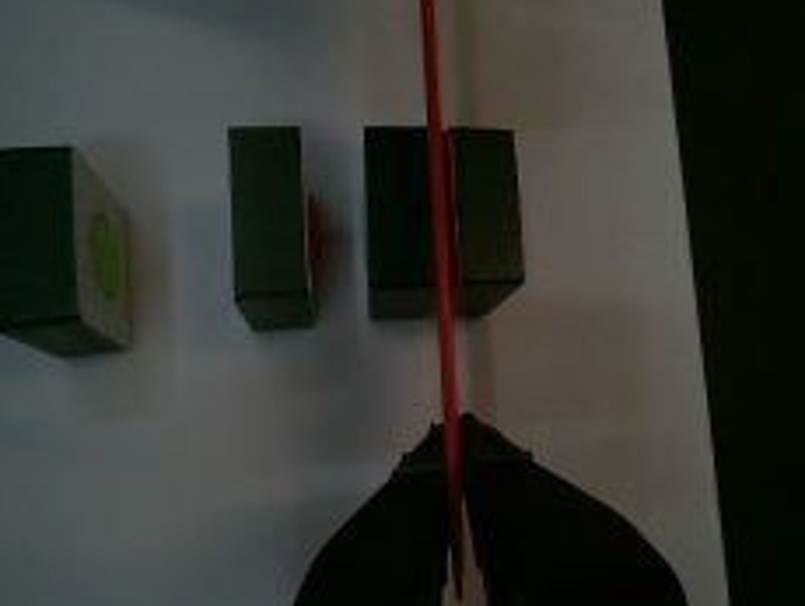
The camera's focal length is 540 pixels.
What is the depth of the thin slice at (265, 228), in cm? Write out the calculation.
Actual size ≈ 1.8 cm
Endpoints: (231, 230), (308, 227)
Size in the image = √((308 - 231)² + (230 - 227)²) = 77 px
Depth = focal length · actual size / size in the image = 540 · 1.8 / 77 = 12.6 cm
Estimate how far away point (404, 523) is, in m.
0.09
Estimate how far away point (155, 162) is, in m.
0.16
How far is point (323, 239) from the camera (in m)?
0.17
